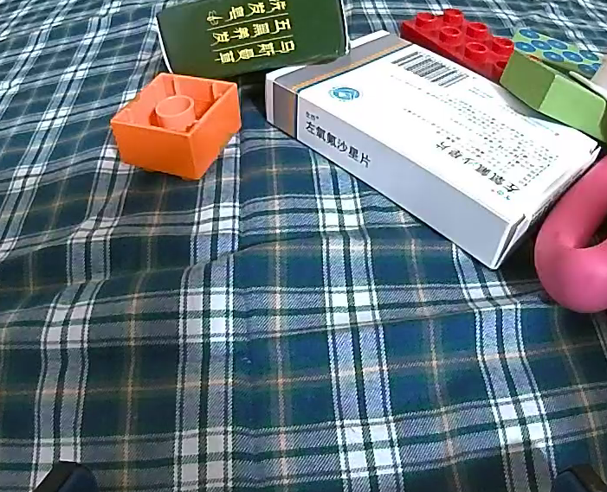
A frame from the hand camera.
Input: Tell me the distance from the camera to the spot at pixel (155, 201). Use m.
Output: 0.171
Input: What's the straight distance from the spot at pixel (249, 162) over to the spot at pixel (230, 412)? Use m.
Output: 0.090
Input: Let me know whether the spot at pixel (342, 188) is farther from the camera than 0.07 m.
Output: yep
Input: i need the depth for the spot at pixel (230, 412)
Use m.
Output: 0.124
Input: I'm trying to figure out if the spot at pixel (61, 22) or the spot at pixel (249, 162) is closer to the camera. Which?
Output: spot at pixel (249, 162)
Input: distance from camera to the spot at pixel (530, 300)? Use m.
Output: 0.146
